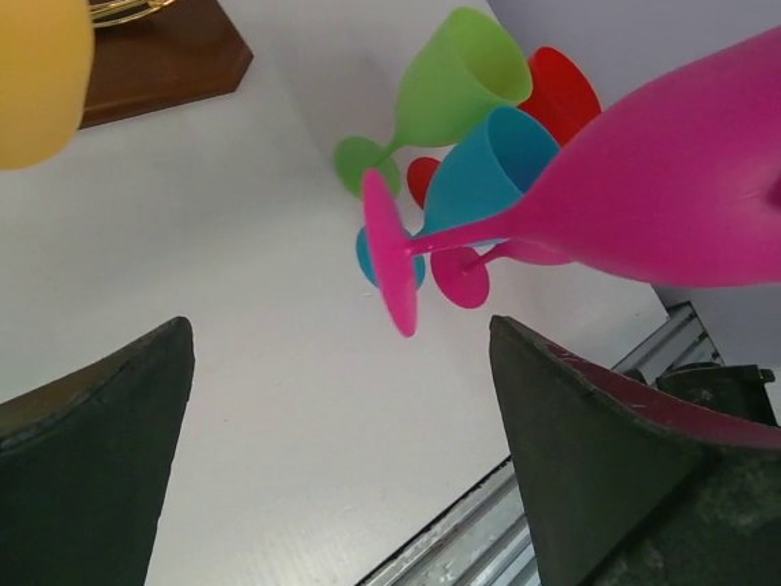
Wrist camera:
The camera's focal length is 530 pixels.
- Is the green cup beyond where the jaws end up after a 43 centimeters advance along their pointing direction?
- no
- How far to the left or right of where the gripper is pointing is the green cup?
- right by 7 centimeters
